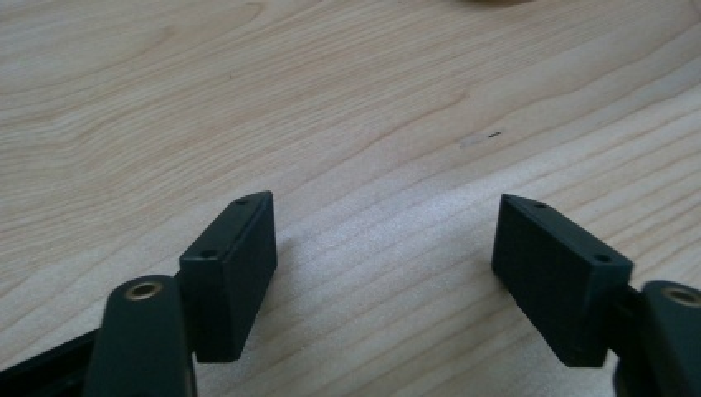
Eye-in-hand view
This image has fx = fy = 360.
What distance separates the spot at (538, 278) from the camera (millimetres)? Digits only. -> 76
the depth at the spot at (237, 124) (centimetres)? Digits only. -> 13.3
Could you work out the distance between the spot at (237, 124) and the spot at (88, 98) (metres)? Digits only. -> 0.062
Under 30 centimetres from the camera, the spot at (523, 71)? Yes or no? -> yes
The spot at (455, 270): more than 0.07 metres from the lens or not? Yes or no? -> yes
